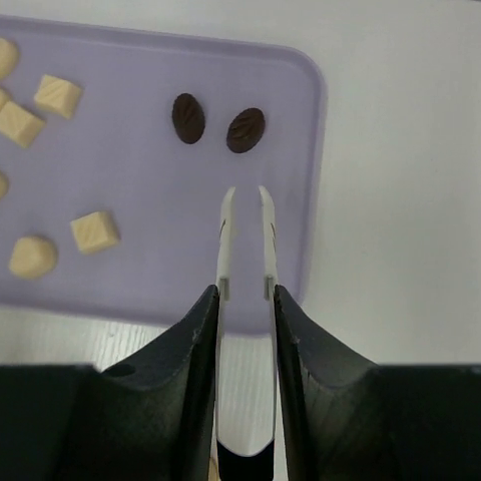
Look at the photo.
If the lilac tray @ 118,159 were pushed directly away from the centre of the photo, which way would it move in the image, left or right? left
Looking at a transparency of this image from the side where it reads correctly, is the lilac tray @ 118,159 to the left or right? left
